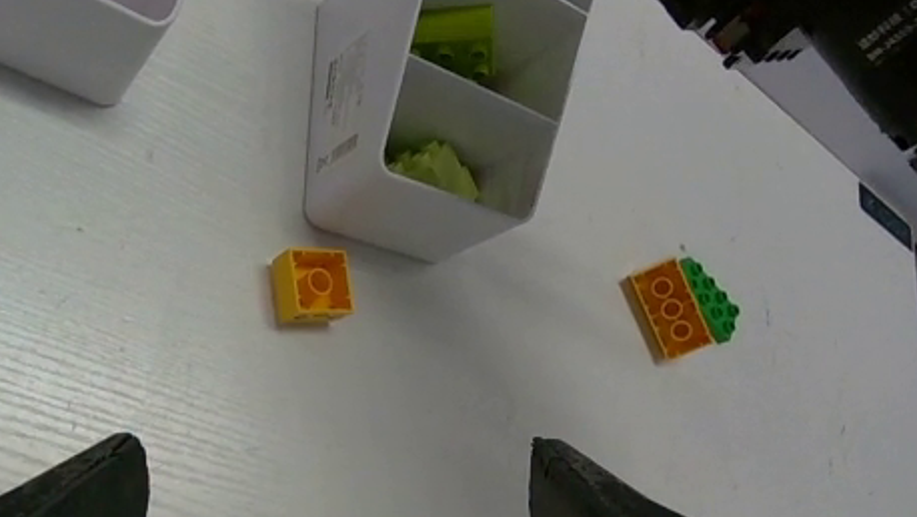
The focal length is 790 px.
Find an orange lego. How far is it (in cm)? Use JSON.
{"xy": [309, 277], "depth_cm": 37.5}
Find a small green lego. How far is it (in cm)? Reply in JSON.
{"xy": [451, 37], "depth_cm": 37.9}
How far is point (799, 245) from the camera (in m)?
0.692
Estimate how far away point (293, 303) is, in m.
0.370
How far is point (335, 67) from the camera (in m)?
0.403
